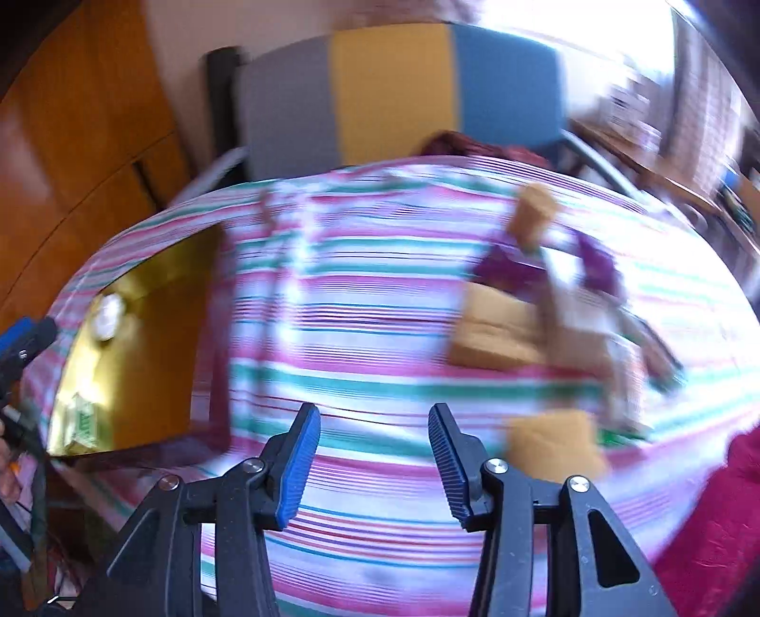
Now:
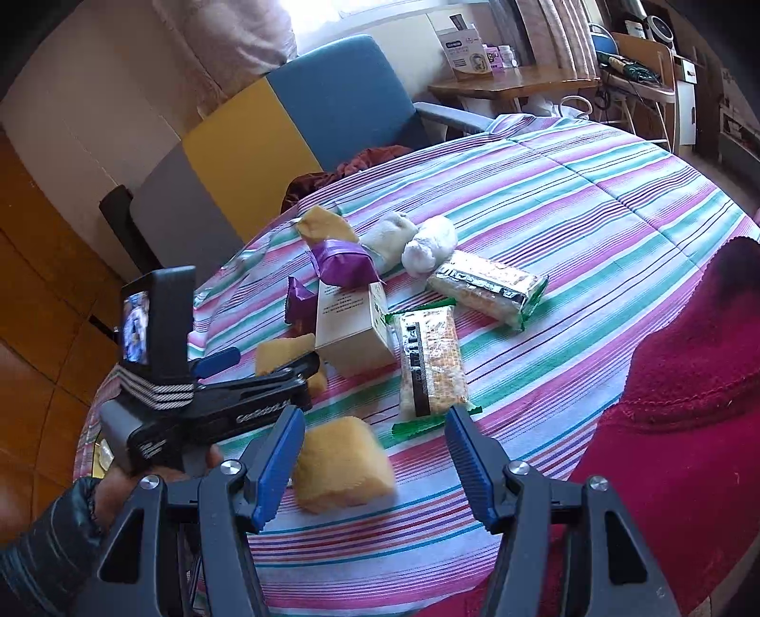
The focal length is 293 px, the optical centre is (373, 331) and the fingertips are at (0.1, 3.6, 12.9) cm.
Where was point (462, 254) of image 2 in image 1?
[635, 304]
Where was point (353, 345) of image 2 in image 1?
[587, 341]
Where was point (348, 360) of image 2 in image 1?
[572, 350]
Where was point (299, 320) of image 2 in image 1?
[499, 280]
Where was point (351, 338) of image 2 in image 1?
[597, 334]
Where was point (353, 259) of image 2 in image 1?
[608, 264]
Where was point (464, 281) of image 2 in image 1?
[646, 329]
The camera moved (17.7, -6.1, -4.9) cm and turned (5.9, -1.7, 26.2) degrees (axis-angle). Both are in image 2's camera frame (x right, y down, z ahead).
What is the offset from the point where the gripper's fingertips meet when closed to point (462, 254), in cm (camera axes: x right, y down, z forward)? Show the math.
Match in image 1: (635, 304)
Lens distortion: too large to triangulate
Depth: about 26.8 cm
Right of the camera: about 8.7 cm
Down from the camera: about -7.5 cm
Offset = (right, down, depth) - fingertips = (8.7, -7.5, 26.8) - (0.1, 3.6, 12.9) = (8.6, -11.1, 13.9) cm
Is that point where the fingertips would close? no
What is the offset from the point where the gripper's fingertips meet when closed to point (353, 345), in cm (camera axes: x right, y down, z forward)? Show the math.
Match in image 1: (587, 341)
Lens distortion: too large to triangulate
Depth: about 22.6 cm
Right of the camera = (x - centre x) * depth / focal length = (353 - 373) * 22.6 / 293 = -1.5 cm
Down from the camera = (y - centre y) * depth / focal length = (345 - 331) * 22.6 / 293 = 1.1 cm
Offset = (right, down, depth) - fingertips = (-1.5, 1.1, 22.6) - (0.1, 3.6, 12.9) = (-1.6, -2.5, 9.7) cm
Is that point where the fingertips would close? no
